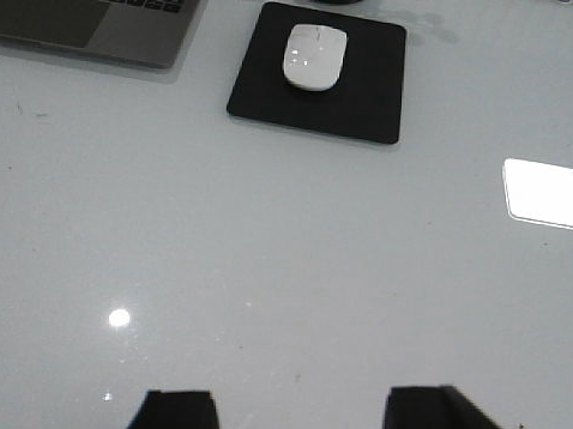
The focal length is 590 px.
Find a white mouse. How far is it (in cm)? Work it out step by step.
Pixel: (317, 56)
Edges: (284, 52), (342, 62)
Size in the image = √((342 − 284)² + (62 − 52)²) = 59 px
True size ≈ 5.8 cm
Distance = focal length × true size / size in the image = 590 × 5.8 / 59 = 58.0 cm
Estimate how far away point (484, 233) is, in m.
0.495
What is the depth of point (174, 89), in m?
0.566
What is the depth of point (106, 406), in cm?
37.1
